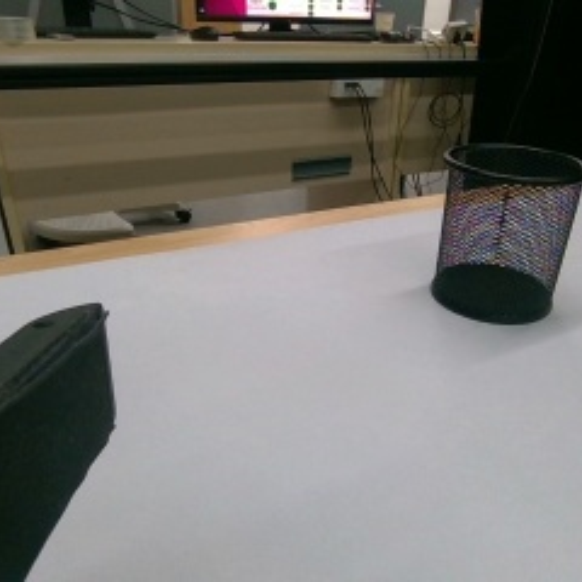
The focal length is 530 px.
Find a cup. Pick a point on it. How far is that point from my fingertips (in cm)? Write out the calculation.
Where the fingertips would meet: pixel (346, 325), depth ≈ 11.4 cm
Cup: pixel (512, 183), depth ≈ 30.0 cm
Forward = object depth − fingertip depth = 30.0 − 11.4 = 18.6 cm
Right of the fingertips ≈ 11.1 cm
Down from the fingertips ≈ -6.9 cm
Distance = √(forward² + right² + down²) = √(18.6² + 11.1² + (-6.9)²) = 22.7 cm
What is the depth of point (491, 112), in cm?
149.9
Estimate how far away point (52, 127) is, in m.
1.283
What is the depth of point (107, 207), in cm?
143.6
